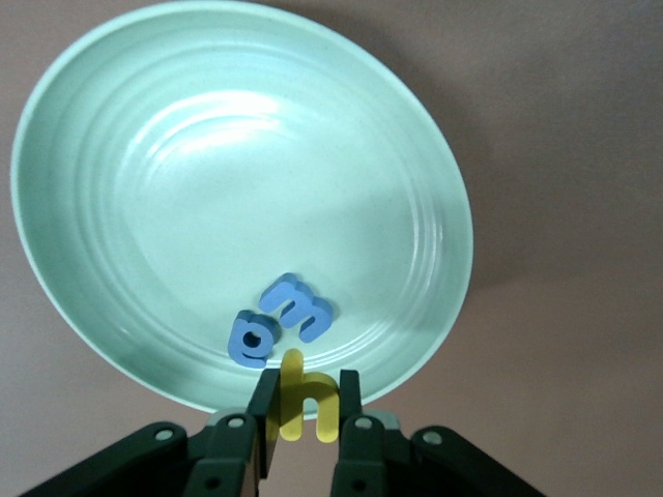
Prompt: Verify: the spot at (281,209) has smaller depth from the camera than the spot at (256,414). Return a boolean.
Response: False

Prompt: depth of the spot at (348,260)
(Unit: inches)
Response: That's 7.8 inches.

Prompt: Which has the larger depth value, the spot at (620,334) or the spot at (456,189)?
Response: The spot at (620,334), by depth.

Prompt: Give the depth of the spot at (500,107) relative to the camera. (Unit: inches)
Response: Depth: 6.4 inches.

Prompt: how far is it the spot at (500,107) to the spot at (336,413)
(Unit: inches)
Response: My estimate is 5.4 inches.

